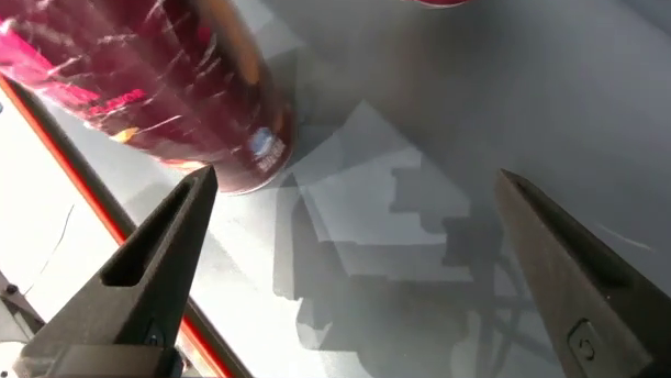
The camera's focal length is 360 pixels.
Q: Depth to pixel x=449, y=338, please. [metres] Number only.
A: 0.181
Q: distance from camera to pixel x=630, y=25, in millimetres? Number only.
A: 225
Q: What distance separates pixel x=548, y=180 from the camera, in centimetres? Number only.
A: 20.2
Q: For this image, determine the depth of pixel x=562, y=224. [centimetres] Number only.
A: 9.5
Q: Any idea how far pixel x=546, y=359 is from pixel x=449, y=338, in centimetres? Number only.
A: 4.8
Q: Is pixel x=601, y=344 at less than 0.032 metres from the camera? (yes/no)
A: No.
